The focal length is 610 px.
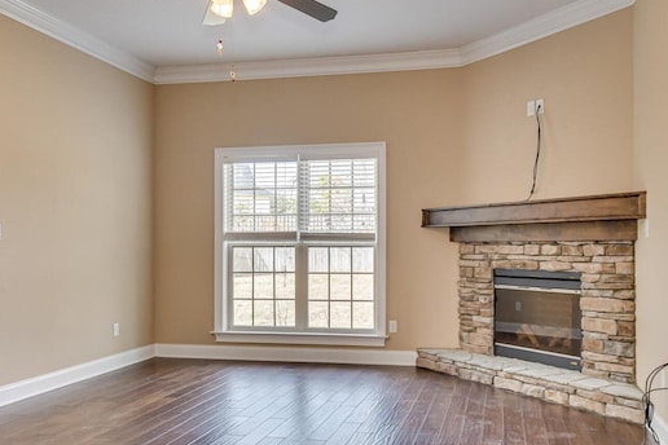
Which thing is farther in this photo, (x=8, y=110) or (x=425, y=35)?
(x=425, y=35)

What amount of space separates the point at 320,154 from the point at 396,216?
39.2 inches

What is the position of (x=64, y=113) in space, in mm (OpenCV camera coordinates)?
(-2267, -919, 5165)

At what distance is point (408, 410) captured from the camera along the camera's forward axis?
424 centimetres

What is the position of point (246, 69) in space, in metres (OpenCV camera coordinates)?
(-0.90, -1.58, 6.28)

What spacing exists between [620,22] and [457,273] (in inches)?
100

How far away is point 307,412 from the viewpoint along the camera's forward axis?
4223mm

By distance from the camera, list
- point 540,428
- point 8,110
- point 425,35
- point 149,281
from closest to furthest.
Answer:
1. point 540,428
2. point 8,110
3. point 425,35
4. point 149,281

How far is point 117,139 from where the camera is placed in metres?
5.91

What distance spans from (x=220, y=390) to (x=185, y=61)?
3326mm

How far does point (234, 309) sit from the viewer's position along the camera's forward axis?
6.33 metres

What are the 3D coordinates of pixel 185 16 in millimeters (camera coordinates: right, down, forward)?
(-1205, -1681, 4982)

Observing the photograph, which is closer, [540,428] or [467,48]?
[540,428]

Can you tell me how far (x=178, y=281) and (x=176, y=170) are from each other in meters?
1.18

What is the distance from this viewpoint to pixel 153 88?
6530 millimetres

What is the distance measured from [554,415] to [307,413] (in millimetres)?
1678

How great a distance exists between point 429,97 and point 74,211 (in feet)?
11.2

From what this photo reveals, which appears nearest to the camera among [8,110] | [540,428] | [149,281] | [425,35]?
[540,428]

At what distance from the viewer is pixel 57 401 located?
4.58m

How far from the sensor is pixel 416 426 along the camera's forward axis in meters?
3.86

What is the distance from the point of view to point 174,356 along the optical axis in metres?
6.38

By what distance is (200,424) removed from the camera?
13.0 ft

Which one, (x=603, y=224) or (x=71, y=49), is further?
(x=71, y=49)
